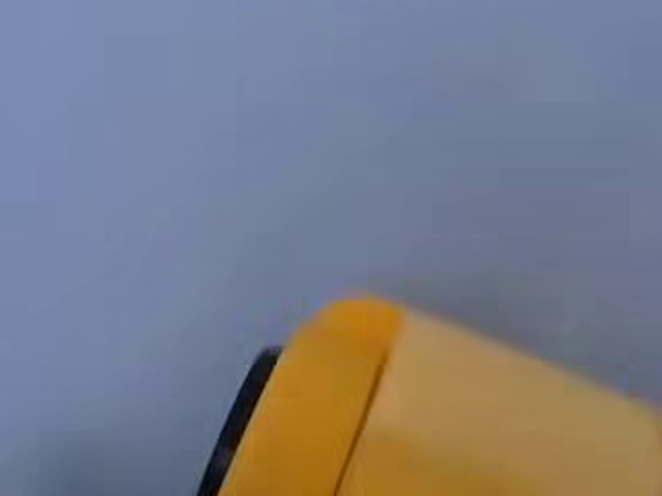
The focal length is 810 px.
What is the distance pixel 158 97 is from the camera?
13.5 centimetres

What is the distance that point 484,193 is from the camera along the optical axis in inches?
5.22

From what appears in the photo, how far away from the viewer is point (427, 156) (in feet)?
0.44

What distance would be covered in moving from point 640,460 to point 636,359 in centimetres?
4.2

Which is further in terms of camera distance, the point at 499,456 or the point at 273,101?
the point at 273,101

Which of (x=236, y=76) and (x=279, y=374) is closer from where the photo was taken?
(x=279, y=374)

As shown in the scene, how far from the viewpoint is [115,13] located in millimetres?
138

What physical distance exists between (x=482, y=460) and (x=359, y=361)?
0.02 m

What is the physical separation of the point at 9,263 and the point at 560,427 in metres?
0.09

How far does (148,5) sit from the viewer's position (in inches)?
5.45

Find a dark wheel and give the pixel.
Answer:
[230, 441]

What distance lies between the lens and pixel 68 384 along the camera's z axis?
124 millimetres

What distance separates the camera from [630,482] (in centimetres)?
8.5

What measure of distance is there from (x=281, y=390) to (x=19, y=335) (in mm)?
53

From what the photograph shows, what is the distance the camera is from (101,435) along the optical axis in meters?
0.12

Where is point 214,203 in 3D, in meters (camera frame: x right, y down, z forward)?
(-0.019, -0.007, 0.131)

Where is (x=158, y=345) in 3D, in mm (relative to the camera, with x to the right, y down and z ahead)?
(-26, 15, 125)
